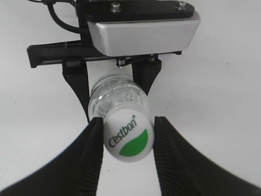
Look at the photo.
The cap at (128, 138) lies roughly 0.6 centimeters from the fingertips.
